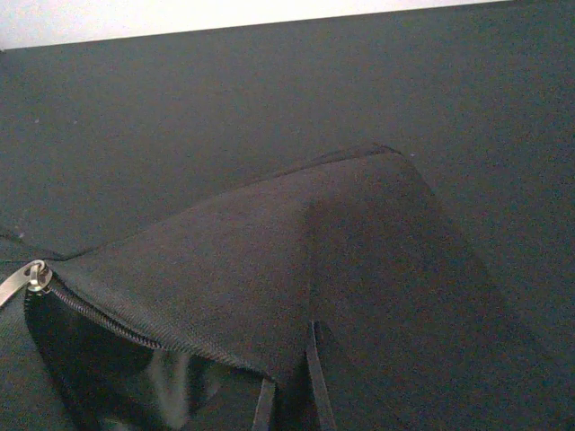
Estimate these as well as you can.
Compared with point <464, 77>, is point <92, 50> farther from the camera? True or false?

True

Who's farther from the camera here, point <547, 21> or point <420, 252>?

point <547, 21>

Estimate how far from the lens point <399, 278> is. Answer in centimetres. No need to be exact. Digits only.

32

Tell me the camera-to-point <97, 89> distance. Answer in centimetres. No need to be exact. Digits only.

62

